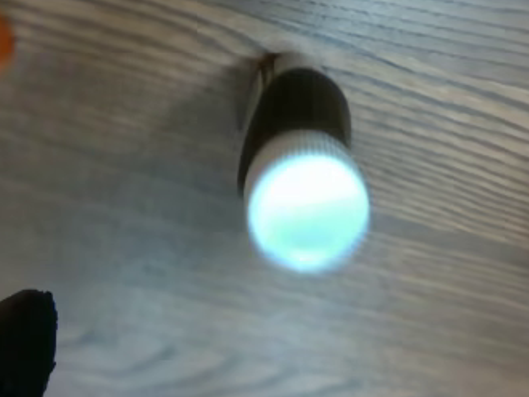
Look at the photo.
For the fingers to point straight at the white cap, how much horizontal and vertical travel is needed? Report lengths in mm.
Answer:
2 mm right, 9 mm up
